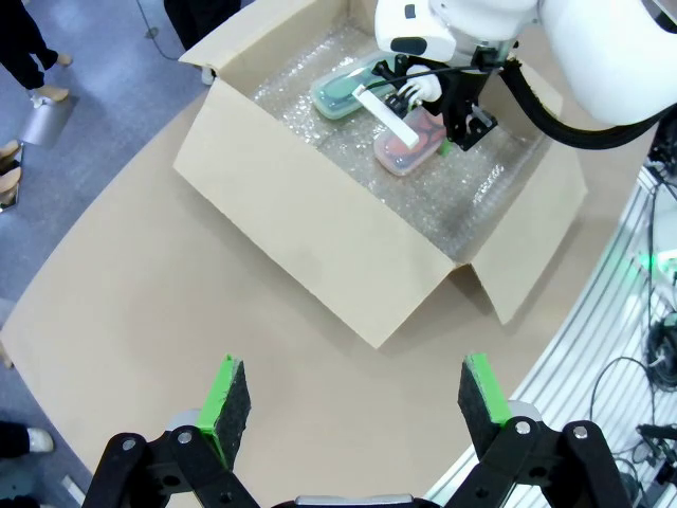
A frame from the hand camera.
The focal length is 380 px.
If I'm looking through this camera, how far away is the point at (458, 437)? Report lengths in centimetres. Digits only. 43.0
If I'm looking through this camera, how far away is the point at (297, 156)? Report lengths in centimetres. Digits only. 39.1
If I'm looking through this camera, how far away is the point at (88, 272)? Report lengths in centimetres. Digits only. 44.8
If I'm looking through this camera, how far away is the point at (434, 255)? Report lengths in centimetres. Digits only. 36.9
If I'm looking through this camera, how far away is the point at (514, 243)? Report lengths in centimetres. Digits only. 38.9
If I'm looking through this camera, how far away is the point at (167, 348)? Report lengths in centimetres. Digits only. 43.6
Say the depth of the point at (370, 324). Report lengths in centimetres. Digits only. 40.8
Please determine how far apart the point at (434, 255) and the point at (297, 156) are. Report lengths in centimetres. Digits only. 17.3
